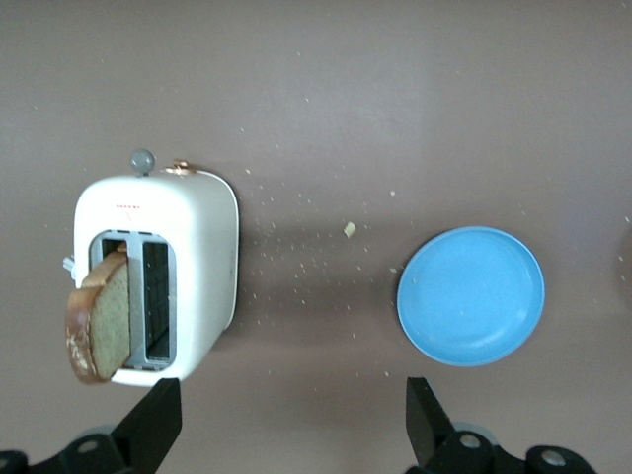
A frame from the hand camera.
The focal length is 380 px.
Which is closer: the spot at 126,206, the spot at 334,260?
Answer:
The spot at 126,206 is in front.
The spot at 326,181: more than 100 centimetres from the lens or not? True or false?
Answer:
false
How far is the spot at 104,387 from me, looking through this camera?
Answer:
The camera is 59.0 centimetres from the spot at 104,387.
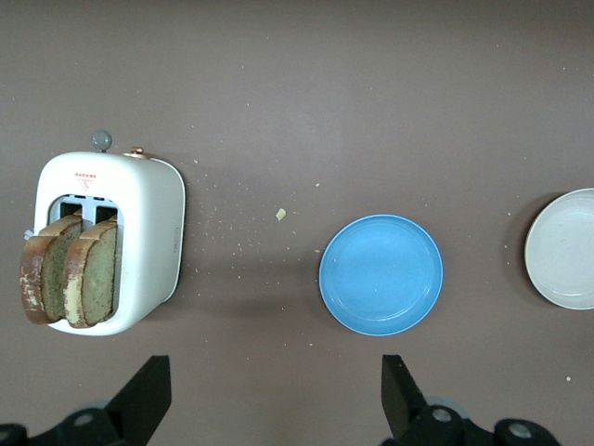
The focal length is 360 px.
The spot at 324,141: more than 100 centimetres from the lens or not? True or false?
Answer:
false
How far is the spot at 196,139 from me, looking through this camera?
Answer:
The camera is 56.5 centimetres from the spot at 196,139.
